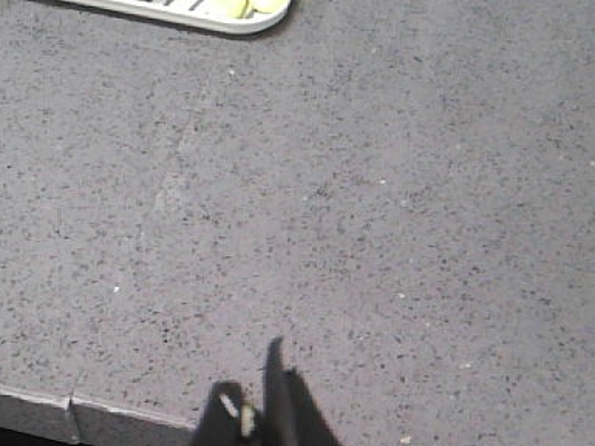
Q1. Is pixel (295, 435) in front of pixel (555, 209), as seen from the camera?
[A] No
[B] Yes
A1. B

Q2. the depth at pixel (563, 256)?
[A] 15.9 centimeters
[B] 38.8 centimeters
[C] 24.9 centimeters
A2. B

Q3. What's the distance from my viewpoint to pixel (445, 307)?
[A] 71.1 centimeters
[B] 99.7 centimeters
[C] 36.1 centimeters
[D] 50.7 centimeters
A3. C

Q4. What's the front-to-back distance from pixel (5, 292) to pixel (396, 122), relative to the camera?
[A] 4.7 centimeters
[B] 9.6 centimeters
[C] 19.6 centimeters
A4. B

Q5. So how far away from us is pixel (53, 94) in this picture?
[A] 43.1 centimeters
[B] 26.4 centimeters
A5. A

